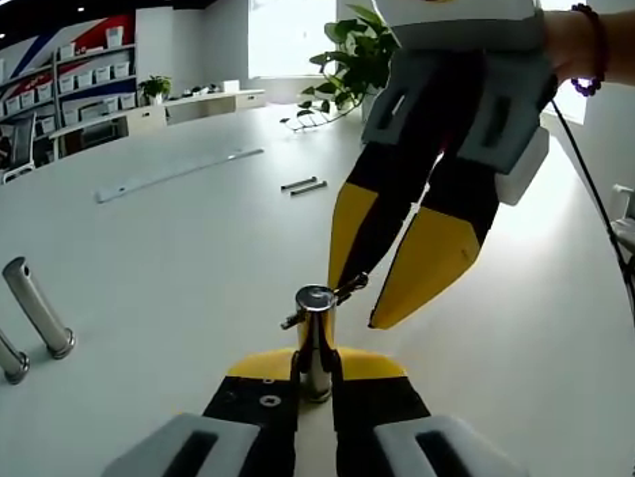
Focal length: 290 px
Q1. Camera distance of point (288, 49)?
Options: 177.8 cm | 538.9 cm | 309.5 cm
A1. 309.5 cm

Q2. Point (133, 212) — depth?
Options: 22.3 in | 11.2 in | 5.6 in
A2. 11.2 in

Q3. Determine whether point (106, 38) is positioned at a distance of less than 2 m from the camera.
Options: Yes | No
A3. No

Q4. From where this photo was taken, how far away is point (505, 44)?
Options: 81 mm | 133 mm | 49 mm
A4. 81 mm

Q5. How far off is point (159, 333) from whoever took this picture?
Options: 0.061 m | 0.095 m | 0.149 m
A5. 0.149 m

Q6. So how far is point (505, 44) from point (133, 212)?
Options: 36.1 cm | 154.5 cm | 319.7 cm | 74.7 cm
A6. 36.1 cm

